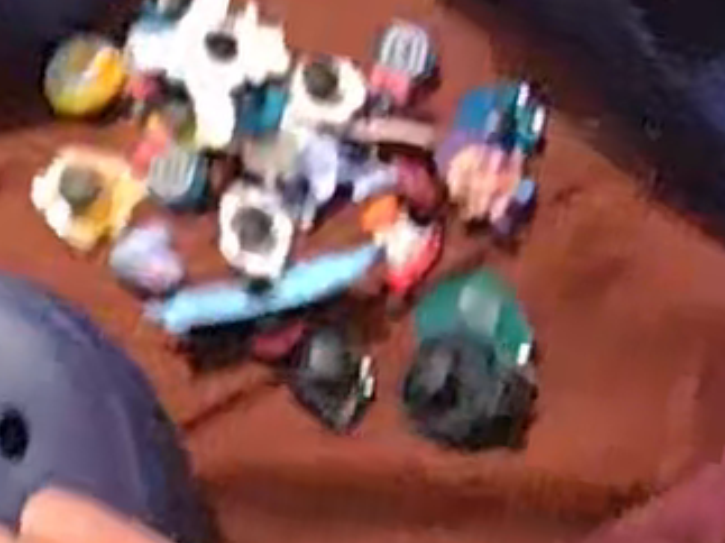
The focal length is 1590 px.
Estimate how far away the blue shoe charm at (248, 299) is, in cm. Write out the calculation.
Endpoints: (149, 319), (381, 262)
True size ≈ 6.7 cm
Apparent size = √((381 - 149)² + (319 - 262)²) = 239 px
Depth = focal length · true size / apparent size = 1590 · 6.7 / 239 = 44.6 cm
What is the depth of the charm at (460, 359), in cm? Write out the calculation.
Endpoints: (470, 268), (469, 452)
True size ≈ 5.2 cm
Apparent size = √((470 - 469)² + (452 - 268)²) = 184 px
Depth = focal length · true size / apparent size = 1590 · 5.2 / 184 = 44.9 cm
